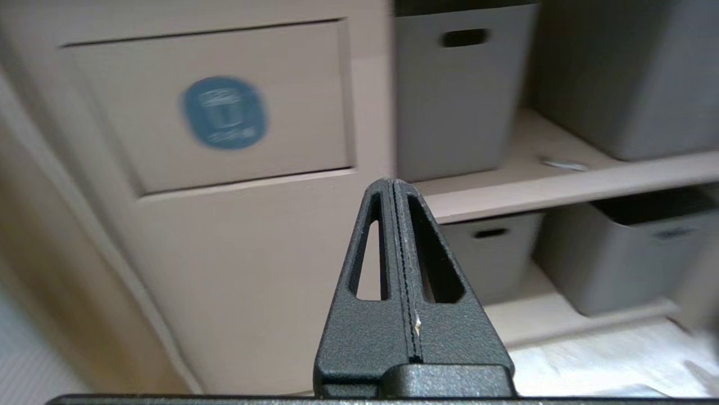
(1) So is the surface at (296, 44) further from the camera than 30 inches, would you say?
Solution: No
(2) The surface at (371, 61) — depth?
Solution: Somewhere near 44.9 centimetres.
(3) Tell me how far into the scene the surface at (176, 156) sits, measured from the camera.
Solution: I'd say 48.2 centimetres.
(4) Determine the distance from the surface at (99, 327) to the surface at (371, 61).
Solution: That's roughly 56.6 centimetres.
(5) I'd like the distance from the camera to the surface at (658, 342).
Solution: Estimated at 89.0 centimetres.
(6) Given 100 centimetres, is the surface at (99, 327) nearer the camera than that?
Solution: Yes
